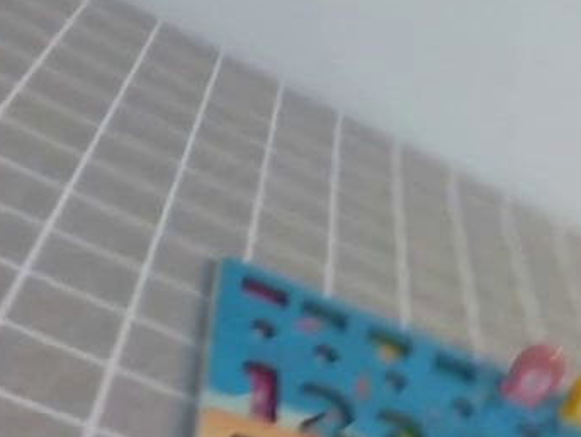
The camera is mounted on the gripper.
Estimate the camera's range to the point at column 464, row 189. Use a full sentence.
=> The camera is separated from the point at column 464, row 189 by 737 mm.
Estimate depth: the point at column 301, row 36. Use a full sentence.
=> In this image, the depth of the point at column 301, row 36 is roughly 727 mm.
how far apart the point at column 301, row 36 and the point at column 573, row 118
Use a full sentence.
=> Measured point to point, the point at column 301, row 36 and the point at column 573, row 118 are 200 mm apart.
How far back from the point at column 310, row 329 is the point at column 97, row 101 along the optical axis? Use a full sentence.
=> Relative to the camera, the point at column 97, row 101 is deeper than the point at column 310, row 329 by 97 mm.
